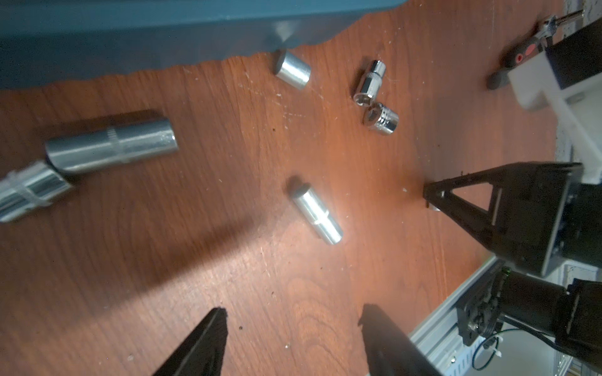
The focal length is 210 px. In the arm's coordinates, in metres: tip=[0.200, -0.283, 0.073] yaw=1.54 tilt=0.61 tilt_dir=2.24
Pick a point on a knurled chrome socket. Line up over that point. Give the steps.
Knurled chrome socket: pixel (371, 81)
Where the gripper would land: (256, 258)
Gap right in the image: about 0.087 m
Gap up in the image: about 0.122 m
Image right, in the arm's axes = (cos(yaw), sin(yaw)) = (cos(1.54), sin(1.54)) = (0.031, 1.000)
Image up, in the arm's axes = (-sin(yaw), cos(yaw)) = (-1.000, 0.031)
Move = gap right * image right + gap up * image up = 0.087 * (0.031, 1.000) + 0.122 * (-1.000, 0.031) = (-0.119, 0.091) m
New position = tip + move = (0.200, -0.283) + (-0.119, 0.091) = (0.081, -0.192) m
Distance to move = sqrt((-0.119)^2 + 0.091^2) = 0.150 m
Lined up already (within 0.02 m)? 0.150 >= 0.02, so no
